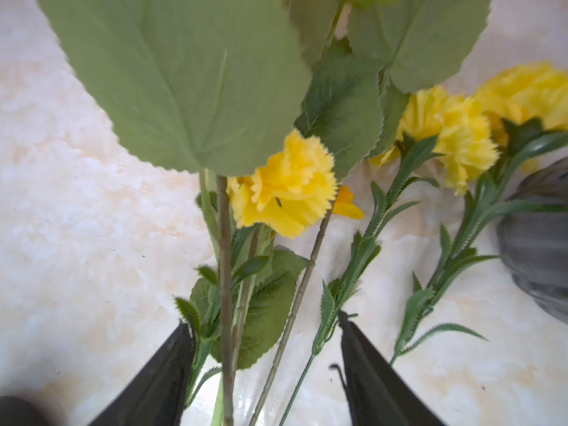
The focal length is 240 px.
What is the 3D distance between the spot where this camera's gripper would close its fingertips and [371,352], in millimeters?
39

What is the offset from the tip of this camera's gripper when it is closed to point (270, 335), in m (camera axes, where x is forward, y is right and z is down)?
(0.063, -0.003, 0.028)

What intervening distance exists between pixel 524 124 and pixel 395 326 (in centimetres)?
14.3

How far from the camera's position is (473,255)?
16.1 centimetres

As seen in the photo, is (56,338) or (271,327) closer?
(271,327)

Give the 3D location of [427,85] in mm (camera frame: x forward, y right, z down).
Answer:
(139, 80, -68)

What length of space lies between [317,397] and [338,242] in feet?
0.354

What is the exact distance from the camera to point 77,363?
19.4 cm

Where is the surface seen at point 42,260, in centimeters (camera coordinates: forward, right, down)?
(19.9, -21.9, 4.0)

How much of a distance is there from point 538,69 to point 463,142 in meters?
0.046

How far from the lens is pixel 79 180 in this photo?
0.659 ft

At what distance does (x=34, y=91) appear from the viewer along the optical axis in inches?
8.15

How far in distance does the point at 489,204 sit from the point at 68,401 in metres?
0.347

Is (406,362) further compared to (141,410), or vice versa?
(406,362)

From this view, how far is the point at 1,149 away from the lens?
8.13 inches

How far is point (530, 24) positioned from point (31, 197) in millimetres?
436

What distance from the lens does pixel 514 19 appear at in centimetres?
18.9

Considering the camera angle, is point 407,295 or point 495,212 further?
point 407,295

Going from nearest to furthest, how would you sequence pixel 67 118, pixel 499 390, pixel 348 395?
pixel 348 395
pixel 499 390
pixel 67 118

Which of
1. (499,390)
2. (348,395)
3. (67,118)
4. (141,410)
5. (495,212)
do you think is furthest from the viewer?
(67,118)

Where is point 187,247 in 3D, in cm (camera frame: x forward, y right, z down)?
(19.3, -8.1, 2.7)

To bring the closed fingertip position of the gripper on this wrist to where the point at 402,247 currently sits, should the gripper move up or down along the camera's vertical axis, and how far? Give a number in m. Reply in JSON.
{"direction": "up", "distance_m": 0.023}

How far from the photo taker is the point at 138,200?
0.647 feet

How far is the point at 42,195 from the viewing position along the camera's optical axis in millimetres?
202

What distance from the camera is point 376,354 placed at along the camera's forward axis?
3.15 inches

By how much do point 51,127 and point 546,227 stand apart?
0.384 metres

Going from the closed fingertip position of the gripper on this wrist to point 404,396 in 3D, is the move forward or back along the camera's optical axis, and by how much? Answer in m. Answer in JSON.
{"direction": "back", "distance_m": 0.031}
